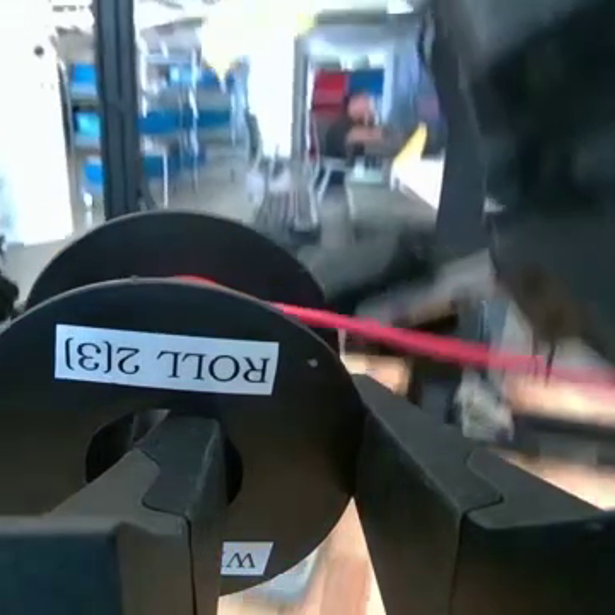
Could you tell me how long the white label seen at (103, 356) is in the real world, in inches? Answer in a sentence.
Along its longest axis, the white label seen at (103, 356) measures 1.3 inches.

the depth at the white label seen at (103, 356), in inches? Answer in a sentence.
Seen from the camera, the white label seen at (103, 356) lies at a depth of 3.4 inches.

